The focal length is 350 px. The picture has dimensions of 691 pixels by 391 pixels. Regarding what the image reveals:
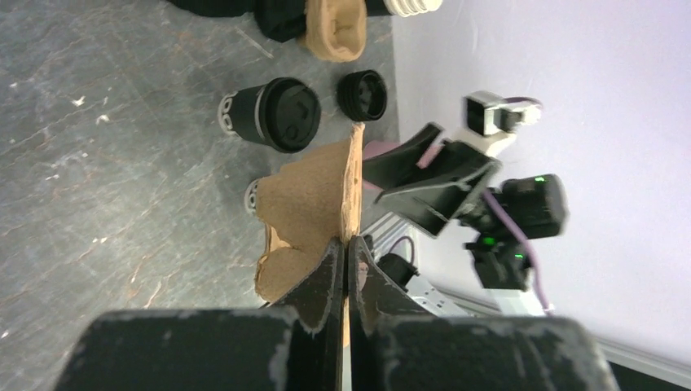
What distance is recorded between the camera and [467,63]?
72.8 centimetres

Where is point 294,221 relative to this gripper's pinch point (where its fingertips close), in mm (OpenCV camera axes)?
(-25, -7, 18)

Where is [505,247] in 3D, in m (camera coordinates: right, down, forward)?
(0.196, 0.064, 0.447)

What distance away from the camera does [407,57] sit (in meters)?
0.795

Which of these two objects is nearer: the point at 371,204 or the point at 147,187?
the point at 147,187

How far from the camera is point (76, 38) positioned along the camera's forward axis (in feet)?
1.091

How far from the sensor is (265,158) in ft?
1.748

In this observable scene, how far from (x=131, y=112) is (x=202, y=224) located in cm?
16.1

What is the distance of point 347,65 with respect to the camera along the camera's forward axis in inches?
25.75

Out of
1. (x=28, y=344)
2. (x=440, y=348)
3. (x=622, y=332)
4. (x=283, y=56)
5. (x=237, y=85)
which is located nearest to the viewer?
(x=440, y=348)

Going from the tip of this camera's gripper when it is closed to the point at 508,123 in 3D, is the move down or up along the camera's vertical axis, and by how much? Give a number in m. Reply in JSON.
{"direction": "up", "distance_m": 0.097}

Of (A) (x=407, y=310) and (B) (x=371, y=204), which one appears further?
(B) (x=371, y=204)

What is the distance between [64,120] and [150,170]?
0.092 meters

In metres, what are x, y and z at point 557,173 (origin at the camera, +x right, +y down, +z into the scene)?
(0.417, -0.048, 0.707)

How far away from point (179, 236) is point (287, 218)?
0.334 m

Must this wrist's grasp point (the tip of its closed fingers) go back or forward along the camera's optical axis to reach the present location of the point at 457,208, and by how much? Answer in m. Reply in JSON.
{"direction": "forward", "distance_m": 0.214}

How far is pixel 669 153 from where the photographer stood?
59.2cm

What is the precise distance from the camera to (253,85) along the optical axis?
49.8cm

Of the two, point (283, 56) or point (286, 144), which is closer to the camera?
point (286, 144)

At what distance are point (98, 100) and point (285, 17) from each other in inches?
9.95

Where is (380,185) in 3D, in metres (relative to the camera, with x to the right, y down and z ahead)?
(0.034, -0.014, 0.419)

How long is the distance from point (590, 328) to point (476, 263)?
1.789 ft

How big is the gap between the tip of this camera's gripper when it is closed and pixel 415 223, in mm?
227

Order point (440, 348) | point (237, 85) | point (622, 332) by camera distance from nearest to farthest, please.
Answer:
point (440, 348) < point (237, 85) < point (622, 332)

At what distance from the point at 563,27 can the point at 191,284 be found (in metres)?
0.732

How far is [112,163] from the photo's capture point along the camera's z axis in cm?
37.2

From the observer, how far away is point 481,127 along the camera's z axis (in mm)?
387
